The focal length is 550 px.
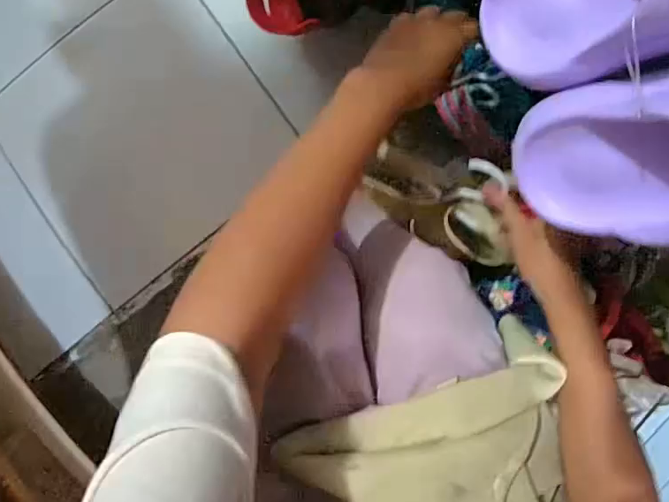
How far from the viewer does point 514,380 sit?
36.4 centimetres

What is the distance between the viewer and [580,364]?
0.373 m

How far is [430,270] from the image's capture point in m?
0.379

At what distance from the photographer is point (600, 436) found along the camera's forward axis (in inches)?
13.80

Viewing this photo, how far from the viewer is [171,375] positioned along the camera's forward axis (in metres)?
0.237

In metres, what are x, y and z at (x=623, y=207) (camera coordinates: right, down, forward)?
(0.157, -0.022, 0.266)

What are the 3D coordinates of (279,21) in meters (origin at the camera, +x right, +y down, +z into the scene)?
(-0.068, -0.270, 0.603)

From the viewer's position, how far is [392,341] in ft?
1.245

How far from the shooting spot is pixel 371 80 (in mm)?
341

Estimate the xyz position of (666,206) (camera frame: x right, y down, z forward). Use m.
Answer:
(0.178, -0.021, 0.252)

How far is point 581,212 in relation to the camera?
0.281 meters

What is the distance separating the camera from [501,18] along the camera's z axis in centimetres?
28.0
